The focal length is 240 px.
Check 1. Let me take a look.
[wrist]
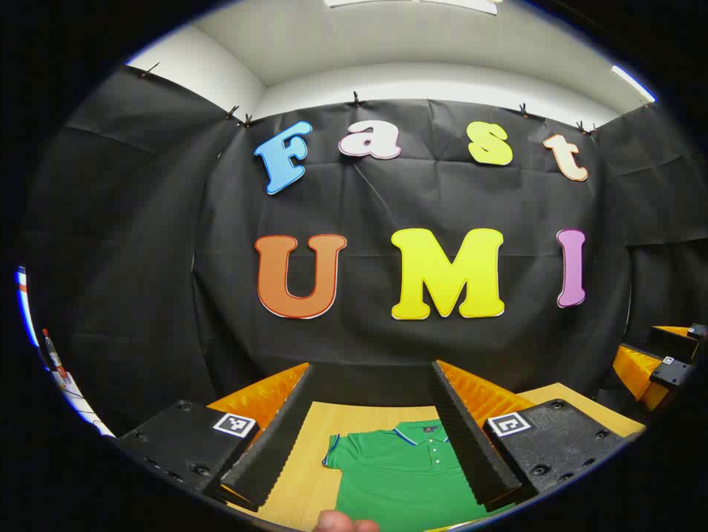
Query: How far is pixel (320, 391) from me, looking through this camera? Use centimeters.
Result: 65.4cm.
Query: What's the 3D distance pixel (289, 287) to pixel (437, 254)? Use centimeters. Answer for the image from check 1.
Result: 45.7cm.
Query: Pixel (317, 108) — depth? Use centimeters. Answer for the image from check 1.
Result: 83.5cm.
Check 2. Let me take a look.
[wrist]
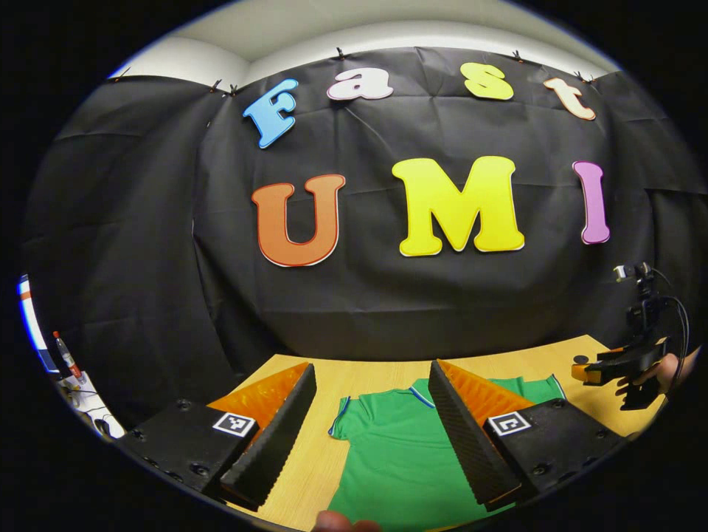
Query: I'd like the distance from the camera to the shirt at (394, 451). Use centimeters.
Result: 28.1cm.
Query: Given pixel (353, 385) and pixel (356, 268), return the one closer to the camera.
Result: Pixel (353, 385).
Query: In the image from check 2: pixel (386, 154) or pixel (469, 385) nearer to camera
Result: Pixel (469, 385).
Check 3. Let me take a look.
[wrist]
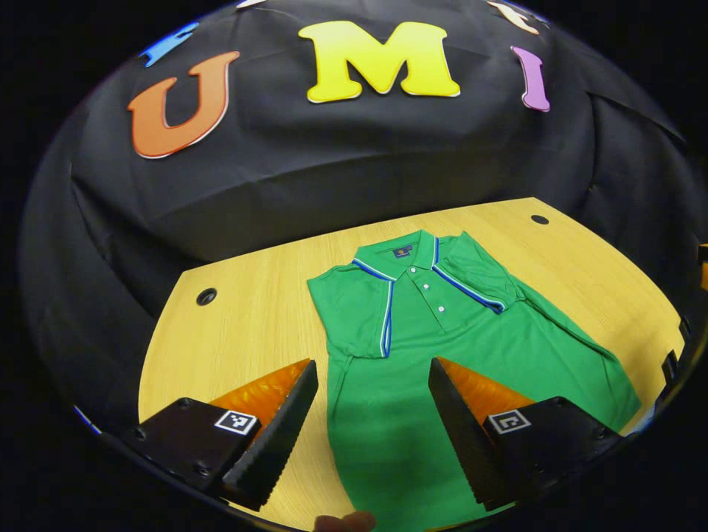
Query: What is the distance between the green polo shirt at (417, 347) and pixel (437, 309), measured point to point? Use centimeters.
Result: 7.3cm.
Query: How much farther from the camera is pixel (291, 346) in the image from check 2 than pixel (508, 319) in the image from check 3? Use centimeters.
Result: 44.4cm.
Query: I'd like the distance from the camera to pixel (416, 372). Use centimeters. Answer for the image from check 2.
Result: 55.5cm.
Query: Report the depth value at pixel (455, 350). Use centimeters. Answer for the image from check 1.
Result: 60.9cm.
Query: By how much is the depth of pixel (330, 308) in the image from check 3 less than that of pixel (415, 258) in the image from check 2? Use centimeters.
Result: 23.9cm.
